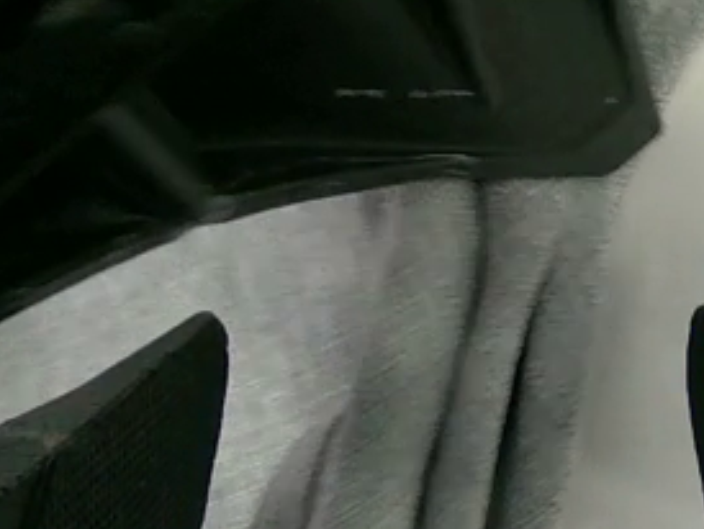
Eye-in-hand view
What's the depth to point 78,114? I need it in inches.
Roughly 3.2 in.
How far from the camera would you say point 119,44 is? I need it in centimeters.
Around 7.9 cm.
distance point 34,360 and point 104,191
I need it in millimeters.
~161 mm
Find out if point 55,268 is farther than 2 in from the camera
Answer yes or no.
Yes
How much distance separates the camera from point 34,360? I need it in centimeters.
It's about 24.6 cm away.
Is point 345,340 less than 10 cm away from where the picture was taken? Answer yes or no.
No
